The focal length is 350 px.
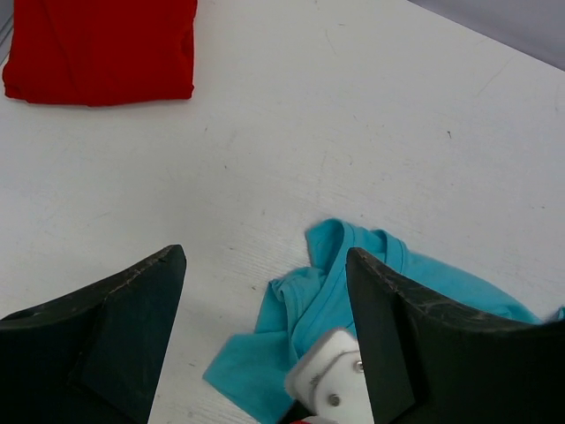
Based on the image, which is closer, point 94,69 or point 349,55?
point 94,69

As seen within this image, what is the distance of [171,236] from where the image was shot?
0.359 meters

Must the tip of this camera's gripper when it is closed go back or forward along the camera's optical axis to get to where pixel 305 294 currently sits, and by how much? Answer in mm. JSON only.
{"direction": "forward", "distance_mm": 184}

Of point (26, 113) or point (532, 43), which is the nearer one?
point (26, 113)

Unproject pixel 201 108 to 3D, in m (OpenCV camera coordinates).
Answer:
(-0.084, -0.122, 0.393)

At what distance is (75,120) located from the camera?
0.369m

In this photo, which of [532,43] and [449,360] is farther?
[532,43]

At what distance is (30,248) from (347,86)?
392 millimetres

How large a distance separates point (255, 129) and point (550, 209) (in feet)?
1.260

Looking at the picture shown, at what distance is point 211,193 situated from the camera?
374mm

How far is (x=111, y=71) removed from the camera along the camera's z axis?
1.130 feet

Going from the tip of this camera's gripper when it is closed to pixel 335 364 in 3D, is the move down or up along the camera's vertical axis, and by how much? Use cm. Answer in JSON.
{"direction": "down", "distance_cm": 5.4}

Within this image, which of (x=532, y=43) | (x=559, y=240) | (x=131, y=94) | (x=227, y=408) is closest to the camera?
(x=227, y=408)

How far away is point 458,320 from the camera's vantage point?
0.232ft

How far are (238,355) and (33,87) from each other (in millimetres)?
337

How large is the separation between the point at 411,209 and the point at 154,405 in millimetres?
340

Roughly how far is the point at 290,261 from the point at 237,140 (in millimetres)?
148

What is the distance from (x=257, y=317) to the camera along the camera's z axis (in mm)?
355

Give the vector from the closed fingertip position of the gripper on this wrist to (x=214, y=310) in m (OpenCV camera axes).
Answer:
(-0.056, 0.079, 0.201)

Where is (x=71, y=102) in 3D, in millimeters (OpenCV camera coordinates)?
(-214, -118, 358)

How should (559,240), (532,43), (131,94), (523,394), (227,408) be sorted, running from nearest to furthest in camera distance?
(523,394), (227,408), (131,94), (559,240), (532,43)

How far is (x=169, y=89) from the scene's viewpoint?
368 mm

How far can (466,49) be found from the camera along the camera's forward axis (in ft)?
1.529

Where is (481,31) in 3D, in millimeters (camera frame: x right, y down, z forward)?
(290, -259, 483)

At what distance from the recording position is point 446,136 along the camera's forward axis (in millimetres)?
434

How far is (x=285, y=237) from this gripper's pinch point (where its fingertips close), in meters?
0.228

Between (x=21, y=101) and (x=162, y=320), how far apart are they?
368 millimetres
